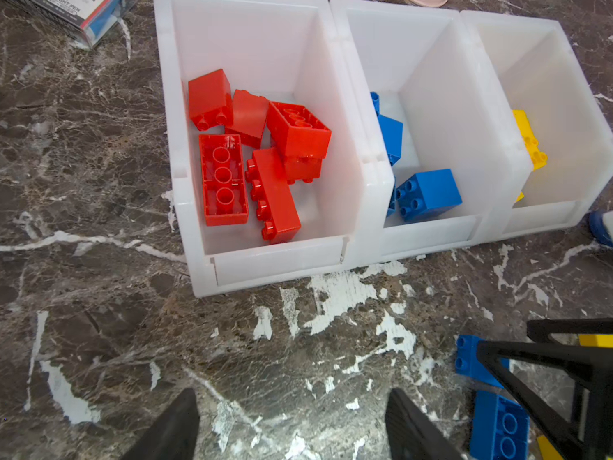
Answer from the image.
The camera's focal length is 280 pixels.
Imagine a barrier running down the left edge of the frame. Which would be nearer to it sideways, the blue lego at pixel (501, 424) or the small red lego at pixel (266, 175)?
the small red lego

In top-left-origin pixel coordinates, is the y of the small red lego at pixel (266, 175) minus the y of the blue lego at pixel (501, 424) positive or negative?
negative

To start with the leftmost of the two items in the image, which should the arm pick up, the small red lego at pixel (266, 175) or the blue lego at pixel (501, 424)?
the small red lego

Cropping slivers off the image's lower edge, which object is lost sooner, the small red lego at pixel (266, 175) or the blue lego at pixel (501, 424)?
the blue lego

